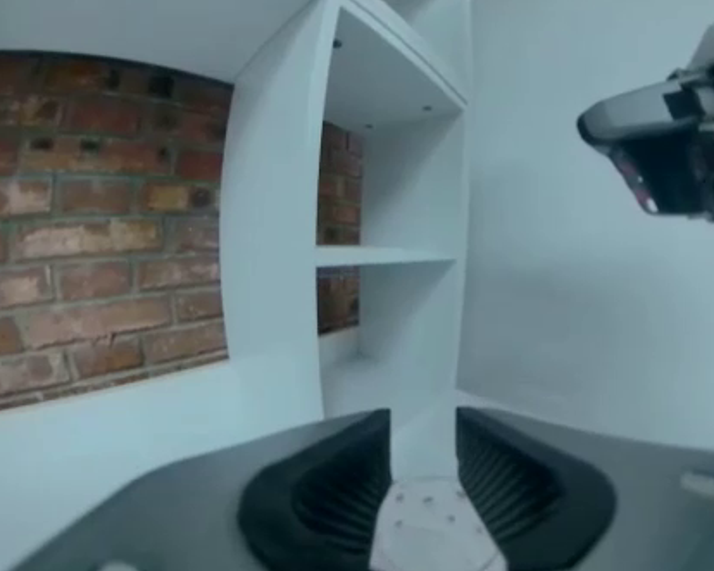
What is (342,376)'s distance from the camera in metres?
0.48

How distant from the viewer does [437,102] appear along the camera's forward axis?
32.4cm

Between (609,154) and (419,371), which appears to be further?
(419,371)

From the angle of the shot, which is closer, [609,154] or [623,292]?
[609,154]

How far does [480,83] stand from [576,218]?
1.583 ft

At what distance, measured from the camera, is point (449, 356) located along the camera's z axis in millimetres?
417

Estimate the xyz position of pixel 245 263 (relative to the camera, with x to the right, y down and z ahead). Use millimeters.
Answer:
(-121, -24, 281)

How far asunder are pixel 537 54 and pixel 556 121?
8.81 inches

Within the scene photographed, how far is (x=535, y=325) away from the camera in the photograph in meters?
0.56

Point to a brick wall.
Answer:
(25, 244)

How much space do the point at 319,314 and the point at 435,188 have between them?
354 millimetres

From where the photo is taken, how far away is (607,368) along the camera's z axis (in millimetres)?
434

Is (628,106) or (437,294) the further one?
(437,294)

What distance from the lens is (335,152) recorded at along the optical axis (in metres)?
0.56

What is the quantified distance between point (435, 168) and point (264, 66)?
0.28 meters

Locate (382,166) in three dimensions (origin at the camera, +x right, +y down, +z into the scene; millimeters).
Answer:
(42, -228, 472)

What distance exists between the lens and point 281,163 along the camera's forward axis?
20.9 cm

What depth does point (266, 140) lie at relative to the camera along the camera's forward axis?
0.23m
